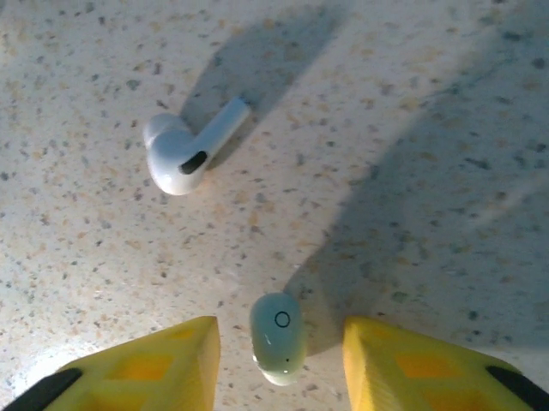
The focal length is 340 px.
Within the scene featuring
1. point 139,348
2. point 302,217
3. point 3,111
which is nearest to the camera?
point 139,348

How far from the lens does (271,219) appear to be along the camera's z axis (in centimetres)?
9.5

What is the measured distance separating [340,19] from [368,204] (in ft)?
0.149

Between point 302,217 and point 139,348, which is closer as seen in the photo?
point 139,348

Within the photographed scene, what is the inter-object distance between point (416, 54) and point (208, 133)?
0.171 ft

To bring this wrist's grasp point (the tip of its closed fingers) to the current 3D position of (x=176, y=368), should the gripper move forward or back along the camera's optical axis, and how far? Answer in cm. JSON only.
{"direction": "back", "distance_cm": 2.9}

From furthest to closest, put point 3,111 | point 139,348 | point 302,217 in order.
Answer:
point 3,111 → point 302,217 → point 139,348

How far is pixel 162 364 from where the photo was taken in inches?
2.77

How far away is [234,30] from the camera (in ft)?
0.290

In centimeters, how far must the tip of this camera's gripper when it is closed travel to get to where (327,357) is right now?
1.7

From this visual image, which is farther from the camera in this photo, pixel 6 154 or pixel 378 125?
pixel 6 154

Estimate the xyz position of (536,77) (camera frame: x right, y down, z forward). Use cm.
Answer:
(5.5, -2.8, 7.0)

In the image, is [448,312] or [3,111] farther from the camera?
[3,111]

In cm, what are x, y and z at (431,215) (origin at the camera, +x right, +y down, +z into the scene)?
(3.8, 0.2, 8.2)

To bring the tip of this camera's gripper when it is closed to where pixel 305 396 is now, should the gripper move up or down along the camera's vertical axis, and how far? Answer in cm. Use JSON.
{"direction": "down", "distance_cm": 2.4}

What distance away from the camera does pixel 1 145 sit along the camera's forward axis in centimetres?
12.5

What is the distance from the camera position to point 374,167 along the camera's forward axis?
0.275 feet

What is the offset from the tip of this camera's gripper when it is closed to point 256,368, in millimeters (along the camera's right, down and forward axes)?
(-8, 17, 14)

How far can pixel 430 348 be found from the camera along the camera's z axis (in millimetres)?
70

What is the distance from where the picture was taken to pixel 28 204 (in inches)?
4.98

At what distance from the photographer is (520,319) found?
0.080m

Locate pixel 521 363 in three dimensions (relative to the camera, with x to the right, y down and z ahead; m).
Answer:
(0.060, 0.038, 0.081)

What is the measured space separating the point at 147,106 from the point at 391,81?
7.0 centimetres

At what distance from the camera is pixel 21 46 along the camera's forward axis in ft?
0.369

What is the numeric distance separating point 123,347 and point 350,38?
0.087m

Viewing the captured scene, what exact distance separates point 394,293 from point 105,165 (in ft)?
0.321

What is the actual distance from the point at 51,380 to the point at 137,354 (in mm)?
15
